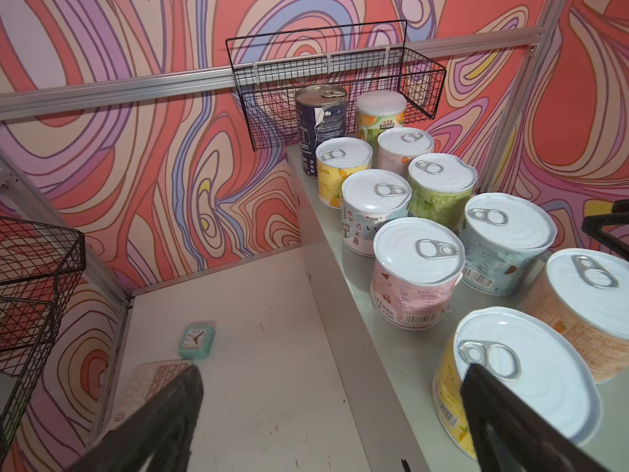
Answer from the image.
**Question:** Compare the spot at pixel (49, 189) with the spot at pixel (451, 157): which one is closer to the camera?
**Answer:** spot at pixel (451, 157)

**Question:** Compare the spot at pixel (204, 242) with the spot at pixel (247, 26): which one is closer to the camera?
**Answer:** spot at pixel (247, 26)

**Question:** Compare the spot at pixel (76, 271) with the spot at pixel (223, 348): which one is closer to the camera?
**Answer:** spot at pixel (76, 271)

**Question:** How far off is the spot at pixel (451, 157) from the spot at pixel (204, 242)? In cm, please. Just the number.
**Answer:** 65.8

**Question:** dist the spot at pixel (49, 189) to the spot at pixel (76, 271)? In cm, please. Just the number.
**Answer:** 24.0

